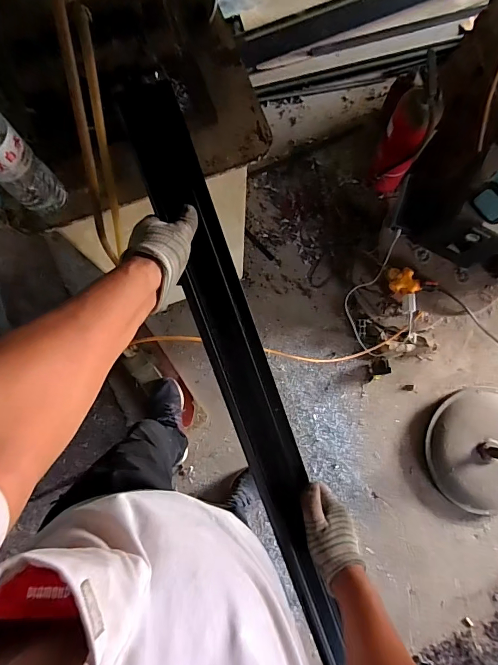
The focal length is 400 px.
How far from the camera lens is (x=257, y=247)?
1.46m

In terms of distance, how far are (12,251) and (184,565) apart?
1364 millimetres

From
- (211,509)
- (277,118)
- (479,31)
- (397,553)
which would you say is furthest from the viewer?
(277,118)

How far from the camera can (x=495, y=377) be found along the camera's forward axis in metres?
1.45

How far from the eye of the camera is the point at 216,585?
0.31 metres

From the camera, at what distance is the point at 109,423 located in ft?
4.50

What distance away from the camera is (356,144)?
1559 mm

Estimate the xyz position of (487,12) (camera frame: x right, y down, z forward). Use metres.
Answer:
(0.624, -0.833, 1.035)

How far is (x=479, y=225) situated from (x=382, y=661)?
857 mm

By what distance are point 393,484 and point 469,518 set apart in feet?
0.94

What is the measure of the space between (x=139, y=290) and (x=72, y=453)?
3.867ft

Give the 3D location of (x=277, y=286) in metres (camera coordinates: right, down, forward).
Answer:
(0.106, -0.166, 1.442)

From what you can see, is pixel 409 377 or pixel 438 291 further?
pixel 409 377

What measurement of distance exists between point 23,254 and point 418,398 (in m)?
1.45

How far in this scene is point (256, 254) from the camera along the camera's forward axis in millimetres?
1452

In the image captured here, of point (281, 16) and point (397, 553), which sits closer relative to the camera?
point (397, 553)

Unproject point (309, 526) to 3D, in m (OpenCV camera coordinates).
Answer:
(0.083, 0.266, 0.544)

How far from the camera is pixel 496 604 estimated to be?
1345mm

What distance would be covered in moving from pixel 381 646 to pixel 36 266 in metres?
1.43

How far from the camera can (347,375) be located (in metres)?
1.40

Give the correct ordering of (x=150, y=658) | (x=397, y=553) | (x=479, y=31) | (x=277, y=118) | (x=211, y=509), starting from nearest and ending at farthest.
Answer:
(x=150, y=658), (x=211, y=509), (x=479, y=31), (x=397, y=553), (x=277, y=118)

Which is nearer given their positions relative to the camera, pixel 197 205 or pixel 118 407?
pixel 197 205

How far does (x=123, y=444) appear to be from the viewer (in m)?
0.75
